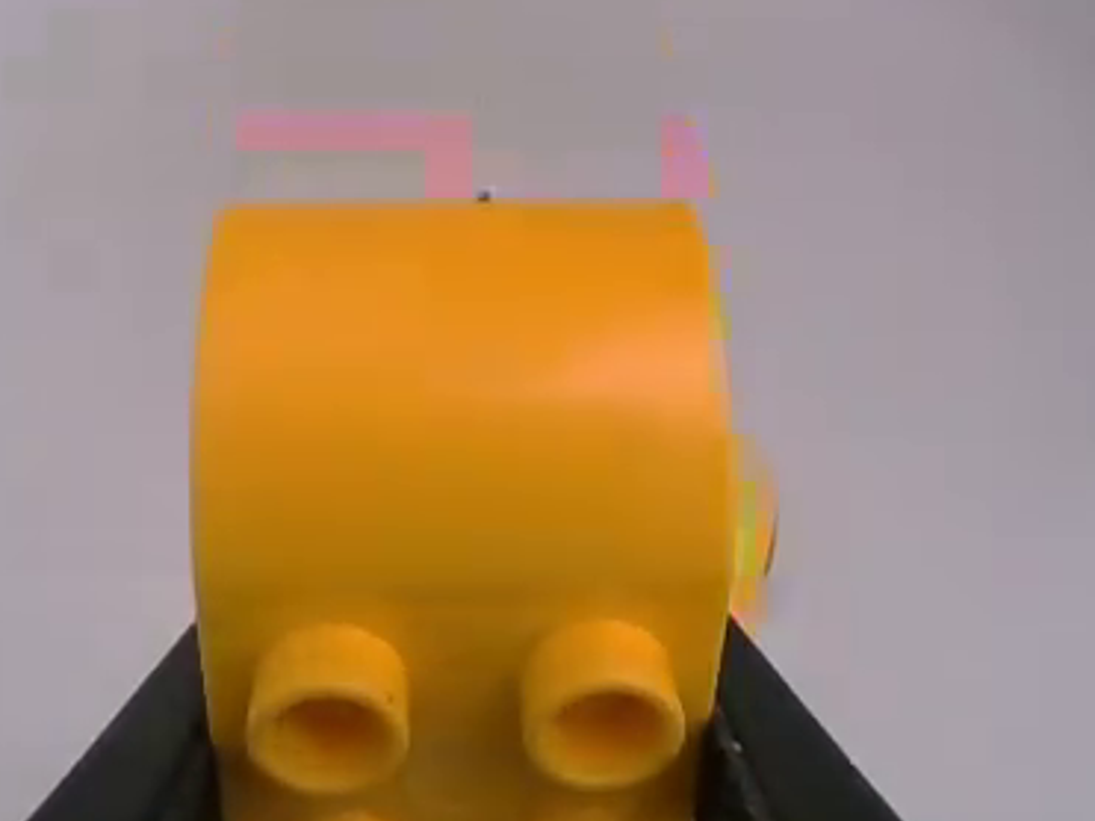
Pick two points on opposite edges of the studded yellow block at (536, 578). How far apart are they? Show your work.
Real span ≈ 3.2 cm
Opposite edges: (196, 578), (733, 578)
Span in pixels = 733 − 196 = 537 px
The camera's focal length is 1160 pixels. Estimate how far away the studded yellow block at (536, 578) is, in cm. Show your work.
Depth = focal length × real span / span in pixels = 1160 × 3.2 / 537 = 6.9 cm
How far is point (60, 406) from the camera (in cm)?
25.0
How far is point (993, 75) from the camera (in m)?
0.39
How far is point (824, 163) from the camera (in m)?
0.35
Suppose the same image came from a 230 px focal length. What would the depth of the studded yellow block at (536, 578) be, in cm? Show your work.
Depth = focal length × real span / span in pixels = 230 × 3.2 / 537 = 1.4 cm
